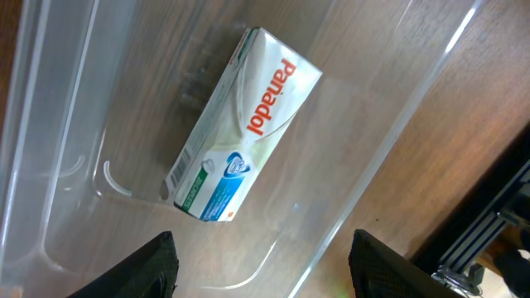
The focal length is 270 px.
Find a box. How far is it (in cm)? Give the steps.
Location: (269, 78)
Edges: (185, 211), (287, 46)
Apparent span = sqrt((287 - 185)**2 + (211 - 46)**2) = 194 px
Actual span ~ 11.9 cm
Distance from the camera = focal length * actual span / apparent span = 270 * 11.9 / 194 = 16.6 cm
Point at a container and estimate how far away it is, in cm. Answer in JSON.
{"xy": [122, 59], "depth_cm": 16.5}
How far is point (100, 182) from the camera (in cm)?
19.4
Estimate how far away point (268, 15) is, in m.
0.177
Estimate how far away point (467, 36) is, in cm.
22.4
